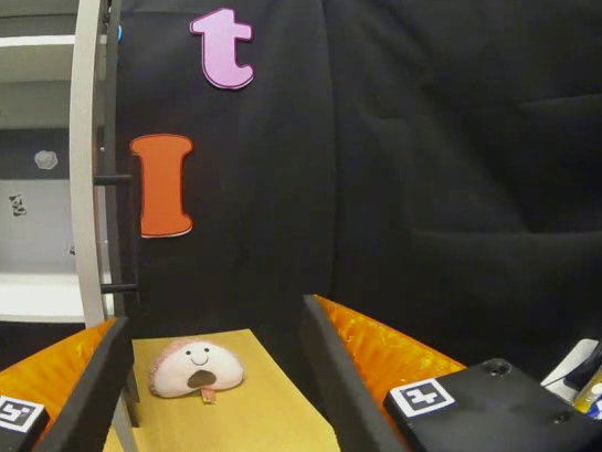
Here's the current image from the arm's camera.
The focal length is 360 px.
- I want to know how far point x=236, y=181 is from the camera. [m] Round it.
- 0.63 m
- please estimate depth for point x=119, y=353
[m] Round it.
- 0.12 m
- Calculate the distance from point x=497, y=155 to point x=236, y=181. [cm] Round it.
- 47 cm
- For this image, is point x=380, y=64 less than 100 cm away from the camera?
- yes
